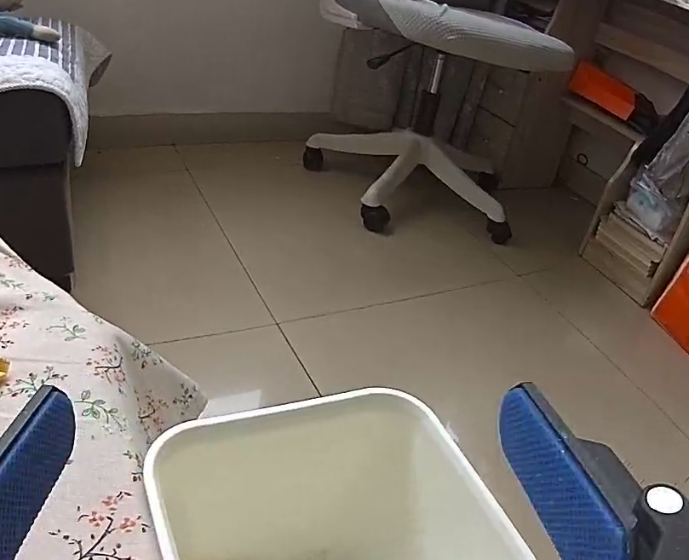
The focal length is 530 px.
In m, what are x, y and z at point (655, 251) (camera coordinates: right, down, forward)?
(0.753, -0.055, 1.111)

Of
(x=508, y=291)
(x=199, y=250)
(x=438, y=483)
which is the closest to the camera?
(x=438, y=483)

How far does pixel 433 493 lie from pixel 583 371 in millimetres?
646

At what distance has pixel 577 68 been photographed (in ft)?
4.599

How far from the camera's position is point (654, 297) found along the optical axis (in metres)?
1.139

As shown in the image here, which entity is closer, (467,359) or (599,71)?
(467,359)

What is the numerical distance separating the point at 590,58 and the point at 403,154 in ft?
2.500

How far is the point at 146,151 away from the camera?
4.248 ft

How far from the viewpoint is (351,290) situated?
97.9cm

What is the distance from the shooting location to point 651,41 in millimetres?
1245

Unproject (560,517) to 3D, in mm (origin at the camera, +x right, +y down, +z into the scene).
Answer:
(41, 44, 85)

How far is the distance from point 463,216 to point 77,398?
1135 mm

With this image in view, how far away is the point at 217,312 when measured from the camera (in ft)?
2.794

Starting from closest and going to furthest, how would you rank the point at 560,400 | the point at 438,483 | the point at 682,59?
1. the point at 438,483
2. the point at 560,400
3. the point at 682,59

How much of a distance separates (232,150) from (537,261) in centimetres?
85.4

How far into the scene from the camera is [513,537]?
317mm

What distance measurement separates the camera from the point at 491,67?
4.721 feet

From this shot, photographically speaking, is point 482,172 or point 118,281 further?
point 482,172

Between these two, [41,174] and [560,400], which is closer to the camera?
[41,174]

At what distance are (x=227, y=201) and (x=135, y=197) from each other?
20.9 cm

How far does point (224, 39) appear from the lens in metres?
1.259

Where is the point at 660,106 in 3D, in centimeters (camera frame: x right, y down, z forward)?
(94.5, -48.3, 128.7)

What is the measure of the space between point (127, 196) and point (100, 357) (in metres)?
0.801
